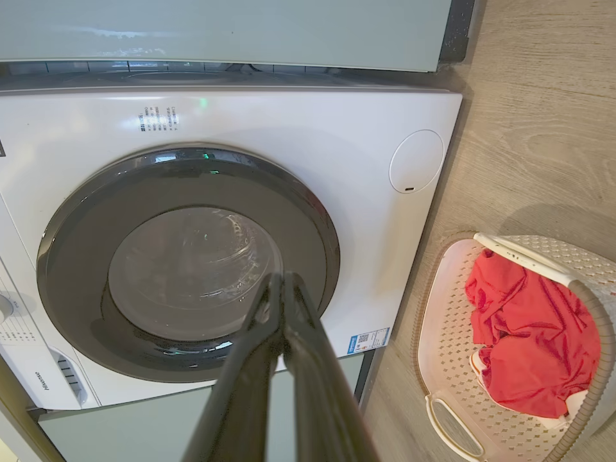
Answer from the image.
Prompt: How do pixel (473, 276) and pixel (563, 320) compare, which is closer to the camera? Reply in plain English.
Response: Pixel (563, 320) is in front.

Prompt: How far away from the viewer does pixel (124, 210) sit? Reply in plain English.
Response: About 41.3 centimeters from the camera.

Prompt: Which sits closer to the camera, pixel (77, 405) or pixel (450, 33), in this frame? Reply in plain English.
Response: Pixel (450, 33), by the look of it.

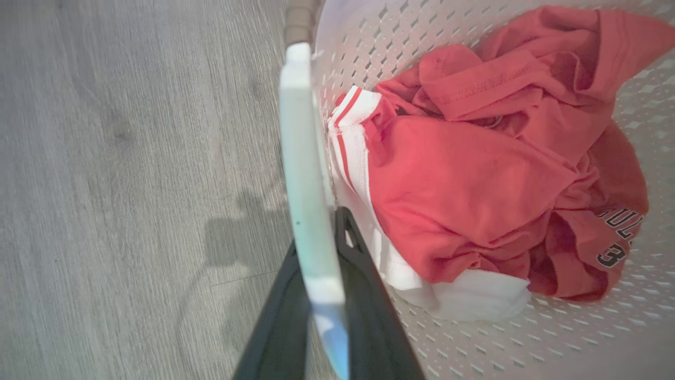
Prompt: How do pixel (519, 205) and pixel (128, 296) compare, which is closer to the camera? Reply in plain English.
Response: Pixel (519, 205) is in front.

Prompt: How far away from the viewer does pixel (239, 53) sit? Reply in plain English.
Response: About 26.4 centimeters from the camera.

Prompt: Which sits closer to the camera, pixel (112, 129) or pixel (369, 165), in this frame? Reply in plain English.
Response: Pixel (369, 165), by the look of it.

